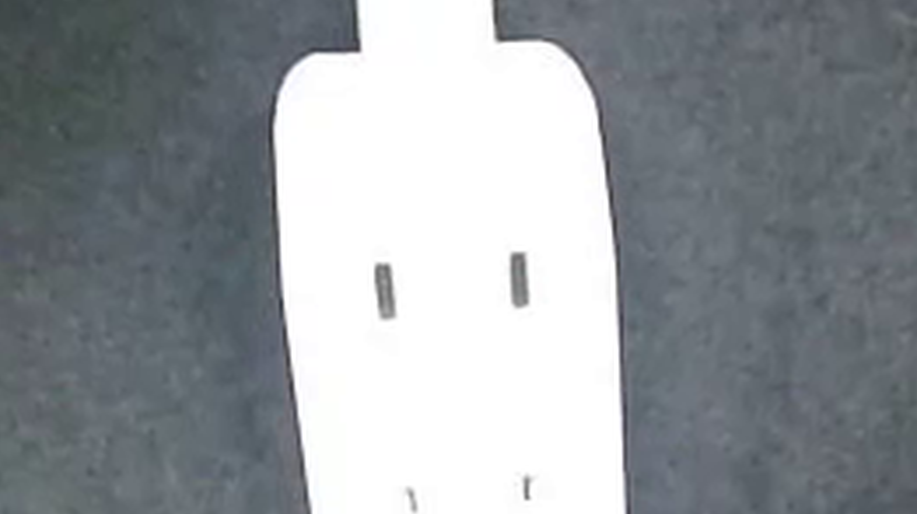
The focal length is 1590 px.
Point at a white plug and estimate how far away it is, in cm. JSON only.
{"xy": [442, 194], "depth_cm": 13.4}
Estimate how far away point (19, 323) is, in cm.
15.2
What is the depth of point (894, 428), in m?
0.17
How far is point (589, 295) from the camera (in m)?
0.14
